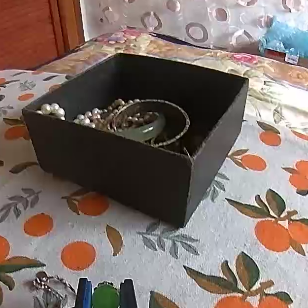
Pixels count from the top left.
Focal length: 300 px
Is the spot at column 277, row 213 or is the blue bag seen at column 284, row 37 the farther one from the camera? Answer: The blue bag seen at column 284, row 37.
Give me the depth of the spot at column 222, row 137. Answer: About 20.3 cm.
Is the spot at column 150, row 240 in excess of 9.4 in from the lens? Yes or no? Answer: No.
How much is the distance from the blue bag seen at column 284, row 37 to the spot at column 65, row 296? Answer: About 200.6 cm.
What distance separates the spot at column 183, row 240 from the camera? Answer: About 18.2 cm.
